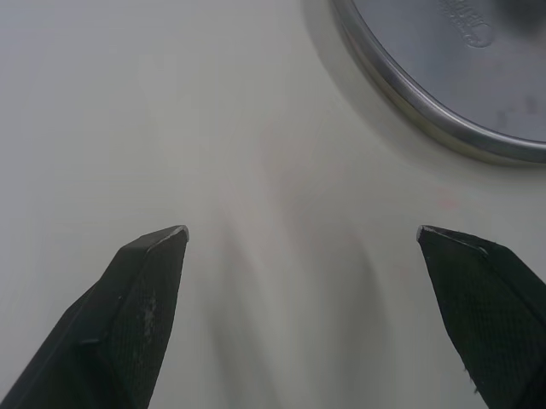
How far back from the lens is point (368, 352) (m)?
0.122 m.

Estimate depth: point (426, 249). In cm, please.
9.6 cm.

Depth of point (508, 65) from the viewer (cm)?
15.1 cm.

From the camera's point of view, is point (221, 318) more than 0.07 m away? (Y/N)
Y.

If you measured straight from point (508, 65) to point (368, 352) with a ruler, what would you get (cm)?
14.1 cm.

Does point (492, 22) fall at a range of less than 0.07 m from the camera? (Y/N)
N.

